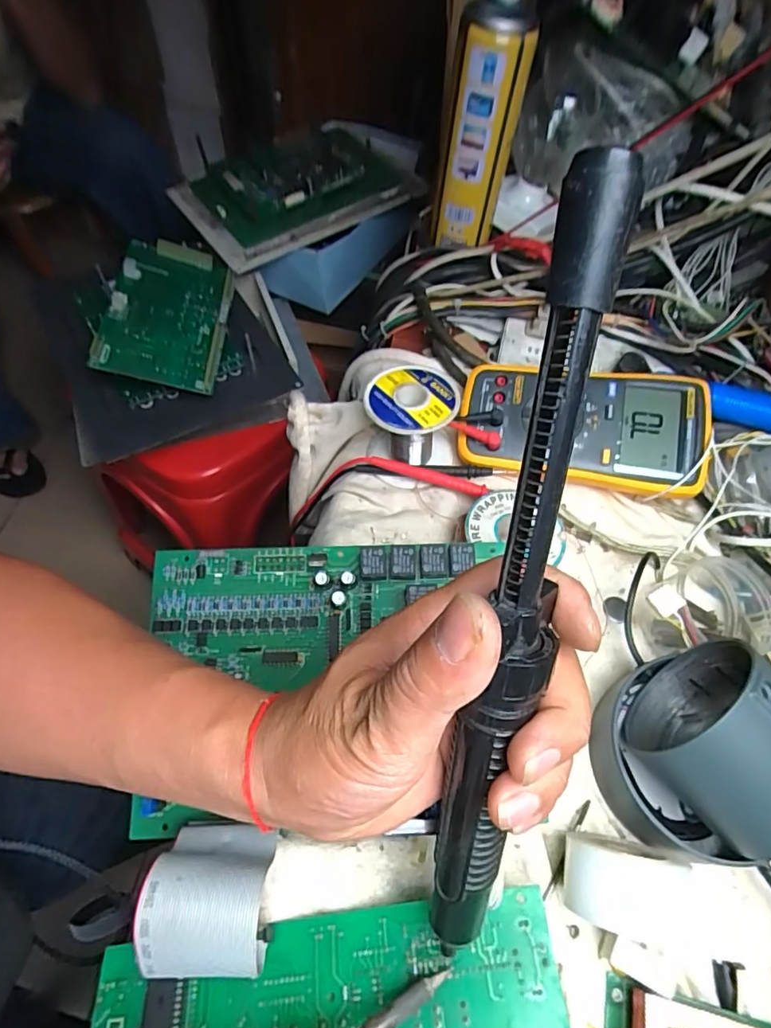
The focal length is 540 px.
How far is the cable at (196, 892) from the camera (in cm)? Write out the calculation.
Endpoints: (204, 824), (204, 978)
Real size ≈ 7.2 cm
Size in pixels = 978 − 824 = 154 px
Distance = focal length × real size / size in pixels = 540 × 7.2 / 154 = 25.2 cm
